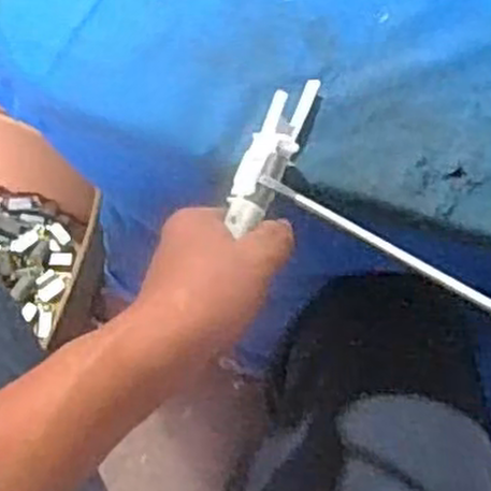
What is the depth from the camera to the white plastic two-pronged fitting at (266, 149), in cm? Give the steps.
Opposite edges: (312, 79), (231, 235)
Physical size parallel to the image plane ≈ 9.9 cm
Size in the image = sqrt((312 - 231)^2 + (235 - 79)^2) = 176 px
Focal length ≈ 820 px
Distance from the camera = focal length * physical size / size in the image = 820 * 9.9 / 176 = 46.1 cm
